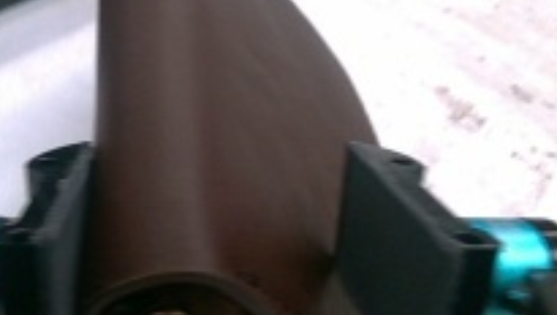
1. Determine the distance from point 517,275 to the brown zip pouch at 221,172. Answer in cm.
4.4
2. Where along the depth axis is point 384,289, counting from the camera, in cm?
9.2
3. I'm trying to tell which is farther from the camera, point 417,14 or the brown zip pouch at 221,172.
point 417,14
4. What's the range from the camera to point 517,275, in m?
0.085
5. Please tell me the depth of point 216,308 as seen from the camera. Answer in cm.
8.4
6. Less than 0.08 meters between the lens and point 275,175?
no
